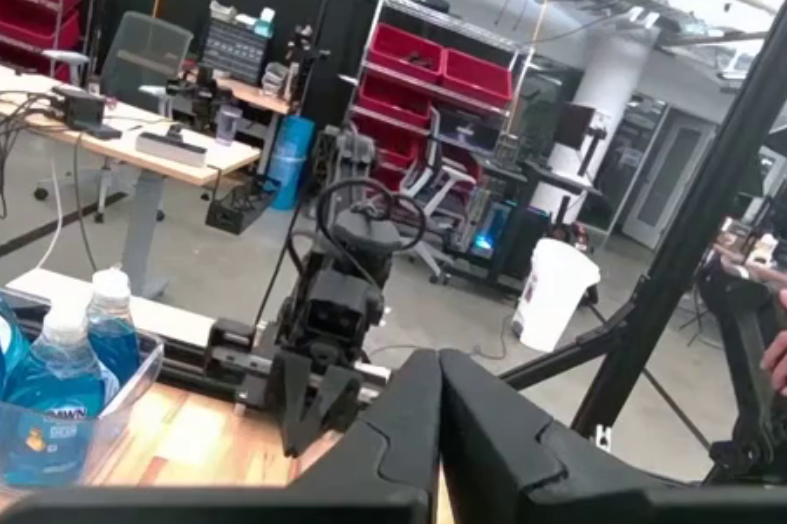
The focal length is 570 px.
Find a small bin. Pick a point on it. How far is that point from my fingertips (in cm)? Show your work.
Where the fingertips would meet: at (442, 380), depth ≈ 11.0 cm
Small bin: at (477, 77), depth ≈ 409.9 cm
Ahead = object depth - fingertip depth = 409.9 - 11.0 = 398.9 cm
Right of the fingertips ≈ 62.2 cm
Down from the fingertips ≈ -149.7 cm
Straight-line distance = √(ahead² + right² + down²) = √(398.9² + 62.2² + (-149.7)²) = 430.6 cm
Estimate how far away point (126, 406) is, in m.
0.483
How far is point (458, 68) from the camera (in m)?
4.100
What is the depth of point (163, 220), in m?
3.408
